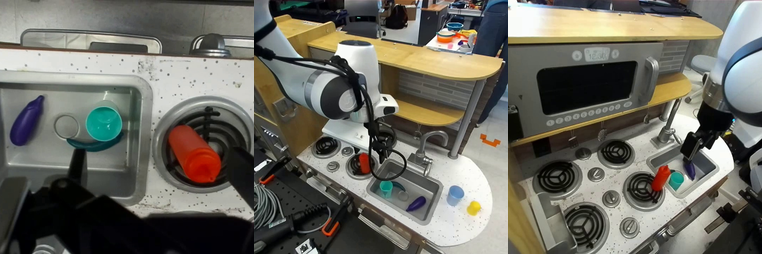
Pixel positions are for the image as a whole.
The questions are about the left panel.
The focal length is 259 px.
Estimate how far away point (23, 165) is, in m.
0.45
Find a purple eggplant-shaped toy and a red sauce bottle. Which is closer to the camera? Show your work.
Purple eggplant-shaped toy: pixel (27, 120), depth ≈ 40.4 cm
Red sauce bottle: pixel (193, 151), depth ≈ 25.5 cm
Compare the depths: 25.5 < 40.4
Closer to the camera: red sauce bottle
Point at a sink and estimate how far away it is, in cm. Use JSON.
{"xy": [146, 140], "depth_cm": 34.7}
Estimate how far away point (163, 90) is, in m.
0.33
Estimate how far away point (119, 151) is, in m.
0.43
